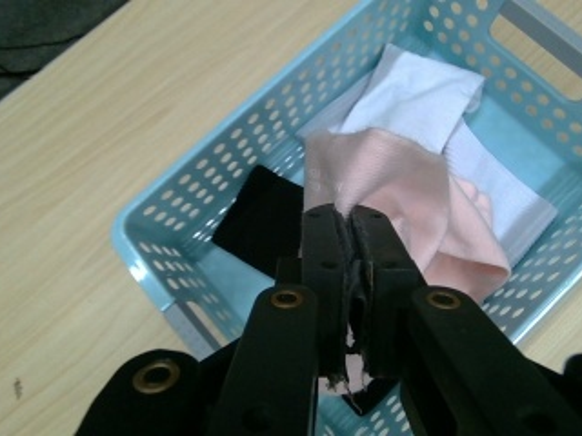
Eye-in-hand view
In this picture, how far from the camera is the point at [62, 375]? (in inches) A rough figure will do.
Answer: 12 in
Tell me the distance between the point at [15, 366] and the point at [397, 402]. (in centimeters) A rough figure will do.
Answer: 30 cm
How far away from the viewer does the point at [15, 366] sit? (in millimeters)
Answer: 320 mm
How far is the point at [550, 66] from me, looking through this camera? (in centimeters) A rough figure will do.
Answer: 32 cm
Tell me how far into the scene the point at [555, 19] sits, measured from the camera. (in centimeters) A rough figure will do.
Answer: 24 cm
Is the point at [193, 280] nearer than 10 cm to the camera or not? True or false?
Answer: false
